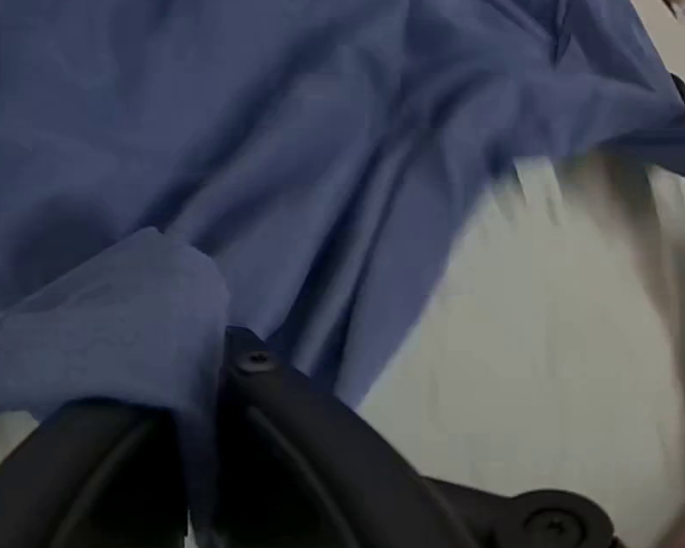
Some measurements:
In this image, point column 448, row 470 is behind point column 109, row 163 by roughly 0.033m.
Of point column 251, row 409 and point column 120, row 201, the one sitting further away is point column 120, row 201.
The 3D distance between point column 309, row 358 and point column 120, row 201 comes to 0.088m.
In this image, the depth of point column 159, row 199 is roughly 0.168m.
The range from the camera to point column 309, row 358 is 0.178m.
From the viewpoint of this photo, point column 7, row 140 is 0.144m away.
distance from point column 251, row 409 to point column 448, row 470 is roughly 0.135m
